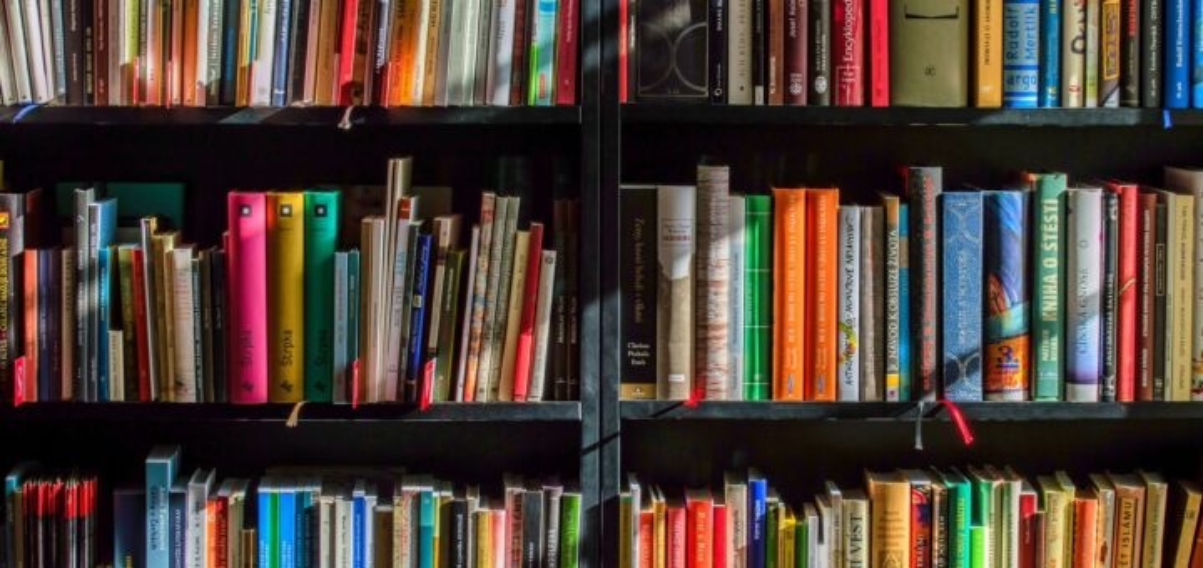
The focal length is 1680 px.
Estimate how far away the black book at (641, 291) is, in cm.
230.3
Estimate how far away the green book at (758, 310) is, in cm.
231.8
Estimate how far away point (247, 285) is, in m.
2.270
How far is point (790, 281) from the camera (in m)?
2.307
